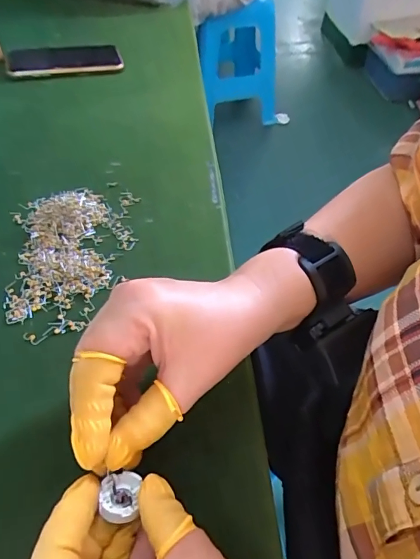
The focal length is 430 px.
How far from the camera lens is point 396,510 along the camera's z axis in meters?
0.186

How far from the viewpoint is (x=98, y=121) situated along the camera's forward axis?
38.25 inches

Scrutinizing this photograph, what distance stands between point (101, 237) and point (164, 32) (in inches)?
25.89

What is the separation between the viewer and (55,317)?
31.5 cm

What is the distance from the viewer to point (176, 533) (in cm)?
17.7

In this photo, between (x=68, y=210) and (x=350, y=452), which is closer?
(x=350, y=452)

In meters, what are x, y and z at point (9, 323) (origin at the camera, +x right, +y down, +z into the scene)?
(-0.144, 0.031, 0.310)

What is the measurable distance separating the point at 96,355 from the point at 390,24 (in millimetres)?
2650

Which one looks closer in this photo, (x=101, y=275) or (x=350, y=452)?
(x=350, y=452)

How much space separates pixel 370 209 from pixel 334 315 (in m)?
0.079

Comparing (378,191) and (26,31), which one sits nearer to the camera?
(378,191)

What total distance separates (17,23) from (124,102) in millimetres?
250

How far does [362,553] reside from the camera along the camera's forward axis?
0.219 meters

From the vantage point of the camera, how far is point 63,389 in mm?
277

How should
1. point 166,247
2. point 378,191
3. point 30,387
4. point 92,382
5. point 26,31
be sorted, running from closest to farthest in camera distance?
1. point 92,382
2. point 30,387
3. point 378,191
4. point 166,247
5. point 26,31

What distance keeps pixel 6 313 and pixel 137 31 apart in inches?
27.27

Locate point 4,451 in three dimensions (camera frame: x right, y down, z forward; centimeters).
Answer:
(-11.8, 9.9, 24.8)

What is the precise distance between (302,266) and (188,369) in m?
0.096

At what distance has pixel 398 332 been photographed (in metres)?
0.217

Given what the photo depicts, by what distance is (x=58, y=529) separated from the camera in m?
0.176

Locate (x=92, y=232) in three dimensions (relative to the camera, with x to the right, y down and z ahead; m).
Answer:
(-0.102, -0.041, 0.375)

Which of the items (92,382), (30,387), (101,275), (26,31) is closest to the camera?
(92,382)

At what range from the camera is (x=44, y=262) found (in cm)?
34.4
